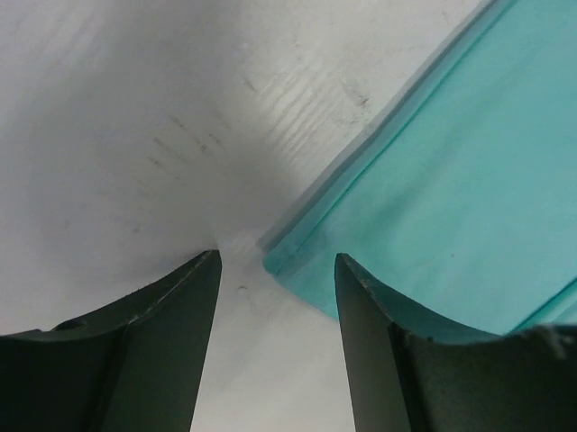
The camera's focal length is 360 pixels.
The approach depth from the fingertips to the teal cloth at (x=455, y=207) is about 3.9cm.
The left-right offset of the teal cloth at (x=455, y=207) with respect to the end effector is 9.0cm right.
